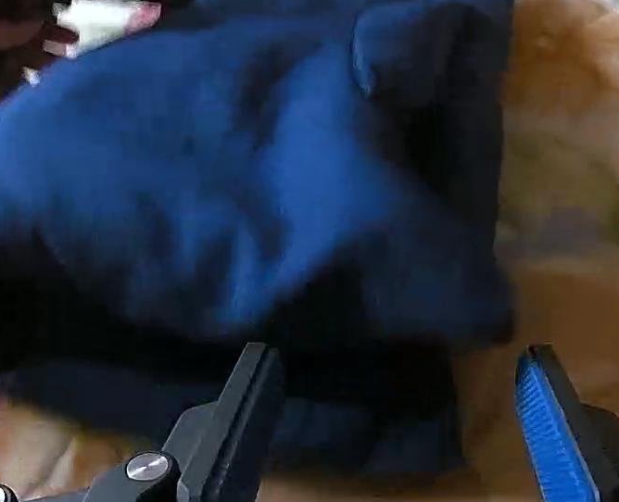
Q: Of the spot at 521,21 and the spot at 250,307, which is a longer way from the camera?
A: the spot at 521,21
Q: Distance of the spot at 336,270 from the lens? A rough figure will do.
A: ~13 cm
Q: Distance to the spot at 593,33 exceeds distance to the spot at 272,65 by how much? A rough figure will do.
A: ~5 cm
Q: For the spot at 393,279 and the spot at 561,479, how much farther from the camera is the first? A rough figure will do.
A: ~5 cm
